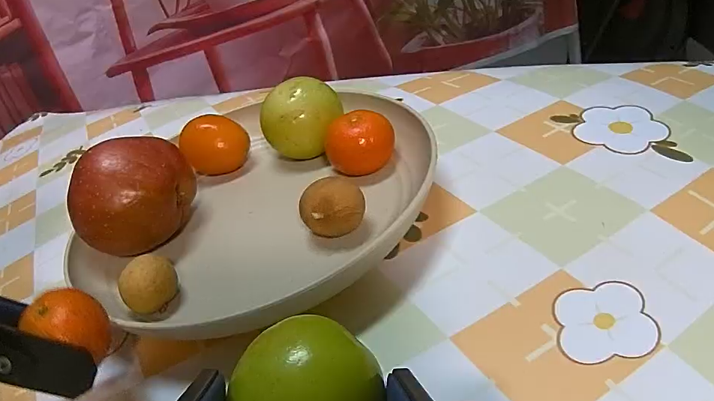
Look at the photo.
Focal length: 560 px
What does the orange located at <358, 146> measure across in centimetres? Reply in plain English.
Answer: 3.6 centimetres
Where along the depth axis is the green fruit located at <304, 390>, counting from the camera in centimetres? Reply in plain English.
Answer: The camera is 13.5 centimetres from the green fruit located at <304, 390>.
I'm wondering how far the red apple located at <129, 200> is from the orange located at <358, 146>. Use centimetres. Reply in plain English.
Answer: approx 11.8 centimetres
